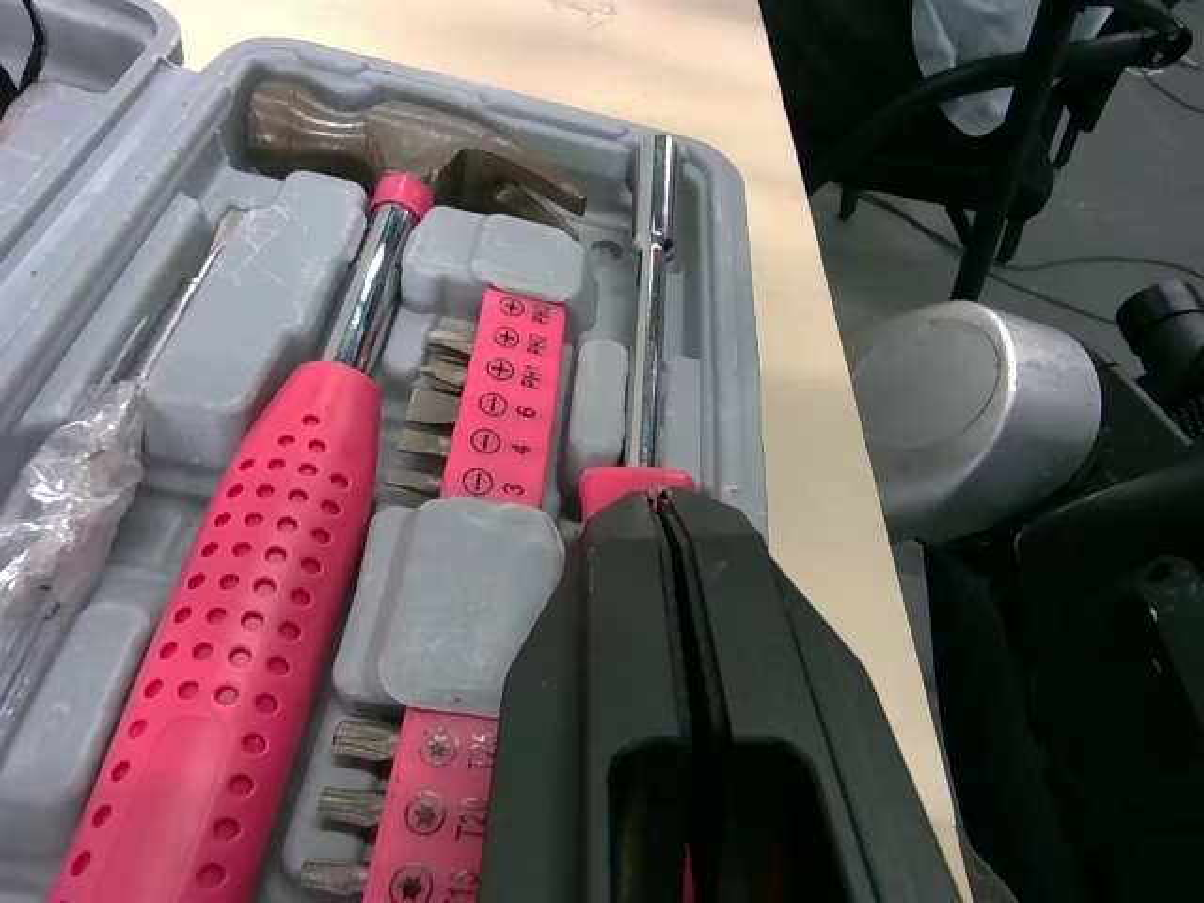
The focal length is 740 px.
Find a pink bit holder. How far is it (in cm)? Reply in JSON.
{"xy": [518, 386], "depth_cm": 12.3}
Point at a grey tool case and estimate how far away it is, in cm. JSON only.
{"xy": [744, 283], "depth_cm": 15.4}
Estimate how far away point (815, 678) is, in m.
0.063
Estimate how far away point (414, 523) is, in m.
0.106
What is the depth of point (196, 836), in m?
0.078
